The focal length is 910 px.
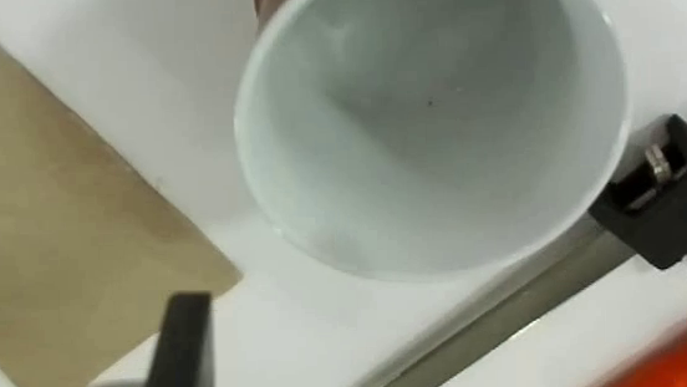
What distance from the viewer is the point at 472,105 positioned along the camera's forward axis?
276 mm

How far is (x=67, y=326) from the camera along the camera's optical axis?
1.154 feet

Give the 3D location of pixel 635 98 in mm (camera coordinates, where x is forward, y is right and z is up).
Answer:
(320, 99, 32)

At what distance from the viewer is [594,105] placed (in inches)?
8.49

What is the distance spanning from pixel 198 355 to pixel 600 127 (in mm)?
119

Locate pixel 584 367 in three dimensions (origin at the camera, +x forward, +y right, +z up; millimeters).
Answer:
(388, 100, -73)

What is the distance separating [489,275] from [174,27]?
154 millimetres

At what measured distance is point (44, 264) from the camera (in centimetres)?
33.6

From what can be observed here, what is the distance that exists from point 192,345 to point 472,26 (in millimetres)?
176

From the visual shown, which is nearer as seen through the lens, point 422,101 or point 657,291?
point 422,101

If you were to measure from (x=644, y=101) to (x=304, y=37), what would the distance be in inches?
4.79

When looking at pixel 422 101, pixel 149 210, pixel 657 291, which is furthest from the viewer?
pixel 657 291

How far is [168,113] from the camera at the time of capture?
311 mm

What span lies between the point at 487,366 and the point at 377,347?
48mm

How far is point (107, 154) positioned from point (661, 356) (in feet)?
0.781

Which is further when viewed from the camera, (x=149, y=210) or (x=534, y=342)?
(x=534, y=342)

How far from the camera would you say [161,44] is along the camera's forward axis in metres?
0.297

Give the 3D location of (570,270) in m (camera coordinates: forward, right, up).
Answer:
(0.346, 0.084, -0.029)

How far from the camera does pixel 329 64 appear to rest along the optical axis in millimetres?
288

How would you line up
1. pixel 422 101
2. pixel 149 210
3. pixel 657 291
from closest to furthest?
pixel 422 101
pixel 149 210
pixel 657 291

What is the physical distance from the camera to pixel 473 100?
27.6cm

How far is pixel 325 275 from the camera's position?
1.157ft
